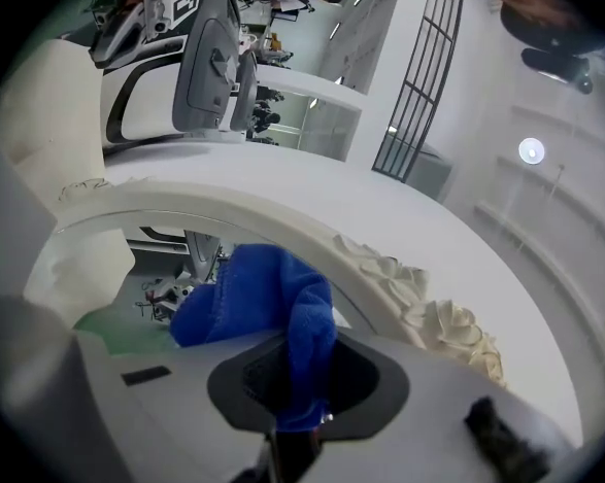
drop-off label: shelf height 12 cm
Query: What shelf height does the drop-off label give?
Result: The label gives a shelf height of 12 cm.
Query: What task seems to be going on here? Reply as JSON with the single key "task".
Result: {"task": "wiping a mirror with a cloth"}
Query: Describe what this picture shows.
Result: A gripper holds a blue cloth in front of a mirror with a cream frame decorated with sculpted flowers, in a white room with equipment behind.
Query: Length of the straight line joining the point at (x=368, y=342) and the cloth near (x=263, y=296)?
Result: 3.0 inches
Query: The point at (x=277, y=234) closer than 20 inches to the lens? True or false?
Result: true
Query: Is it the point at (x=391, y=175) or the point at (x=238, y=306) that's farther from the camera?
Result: the point at (x=391, y=175)
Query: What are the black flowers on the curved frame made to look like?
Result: The flowers on the frame are cream-coloured, not black, and they look like sculpted blossoms.
